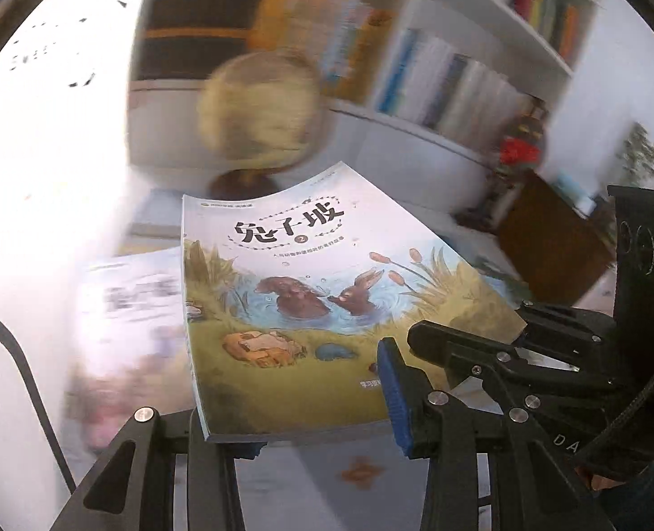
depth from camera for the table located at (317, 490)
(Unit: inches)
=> 7.5 inches from the camera.
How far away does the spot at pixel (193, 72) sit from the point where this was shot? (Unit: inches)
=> Close to 14.6 inches.
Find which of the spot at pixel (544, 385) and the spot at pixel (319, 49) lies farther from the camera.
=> The spot at pixel (319, 49), I'd say.
